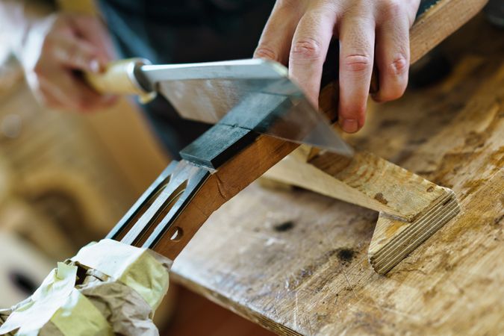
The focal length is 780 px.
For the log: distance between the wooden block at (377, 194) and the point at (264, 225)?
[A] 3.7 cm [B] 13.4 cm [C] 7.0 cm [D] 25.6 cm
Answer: B
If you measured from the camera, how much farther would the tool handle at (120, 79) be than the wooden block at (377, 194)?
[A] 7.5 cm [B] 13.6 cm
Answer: B
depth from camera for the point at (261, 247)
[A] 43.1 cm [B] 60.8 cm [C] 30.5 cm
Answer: B
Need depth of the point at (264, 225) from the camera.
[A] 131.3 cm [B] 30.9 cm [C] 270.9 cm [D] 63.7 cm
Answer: D
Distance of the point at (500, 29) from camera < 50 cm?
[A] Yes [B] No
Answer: B
